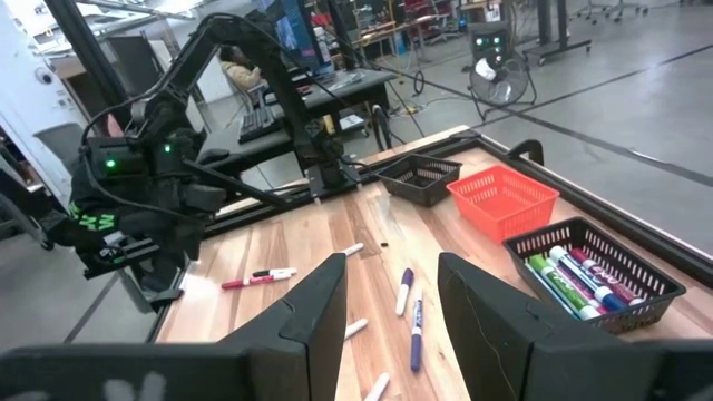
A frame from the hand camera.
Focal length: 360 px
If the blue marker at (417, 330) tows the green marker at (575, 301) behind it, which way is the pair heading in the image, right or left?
left
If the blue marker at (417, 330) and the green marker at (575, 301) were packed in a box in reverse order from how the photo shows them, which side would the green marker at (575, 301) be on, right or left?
left
